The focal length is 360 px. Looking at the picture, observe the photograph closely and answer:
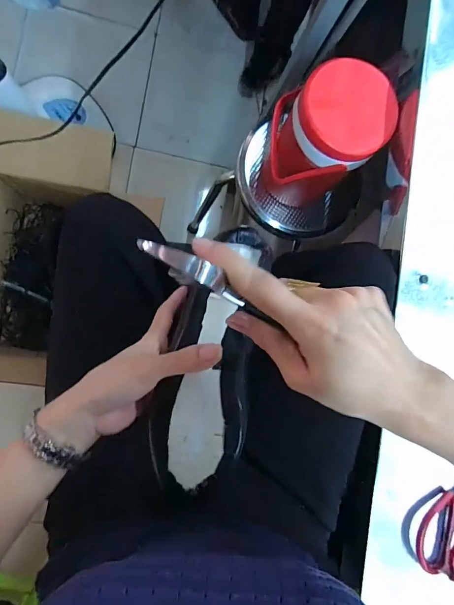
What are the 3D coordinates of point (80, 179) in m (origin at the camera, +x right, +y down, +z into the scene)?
(-0.368, -0.309, 0.908)

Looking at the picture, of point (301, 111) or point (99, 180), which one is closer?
point (301, 111)

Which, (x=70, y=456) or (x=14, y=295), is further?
(x=14, y=295)

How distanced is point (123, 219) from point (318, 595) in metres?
0.418

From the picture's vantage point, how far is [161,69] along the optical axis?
1212 millimetres

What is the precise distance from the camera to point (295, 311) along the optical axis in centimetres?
20.0

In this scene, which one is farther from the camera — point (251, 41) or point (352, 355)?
point (251, 41)

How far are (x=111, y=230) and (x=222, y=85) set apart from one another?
1.026 meters

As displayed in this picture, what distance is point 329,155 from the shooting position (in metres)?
0.520

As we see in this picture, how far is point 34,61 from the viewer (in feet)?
3.831

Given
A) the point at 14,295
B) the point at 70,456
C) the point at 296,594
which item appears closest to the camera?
the point at 296,594

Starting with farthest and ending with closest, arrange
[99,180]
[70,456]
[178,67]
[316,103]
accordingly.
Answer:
[178,67] > [99,180] > [316,103] > [70,456]

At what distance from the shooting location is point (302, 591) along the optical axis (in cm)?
20.4

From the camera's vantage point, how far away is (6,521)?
26.1 cm

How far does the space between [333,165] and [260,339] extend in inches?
16.16

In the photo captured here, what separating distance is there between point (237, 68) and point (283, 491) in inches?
51.79

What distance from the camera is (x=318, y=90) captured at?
505 millimetres

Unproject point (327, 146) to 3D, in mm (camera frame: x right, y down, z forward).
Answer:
(140, -218, 507)

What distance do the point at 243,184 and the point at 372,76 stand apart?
30.4 centimetres

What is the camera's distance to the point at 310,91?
0.503 m

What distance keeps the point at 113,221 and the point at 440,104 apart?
0.503 m

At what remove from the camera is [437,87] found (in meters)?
0.535

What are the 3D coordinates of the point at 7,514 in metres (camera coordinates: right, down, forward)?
(-0.159, 0.154, 0.262)
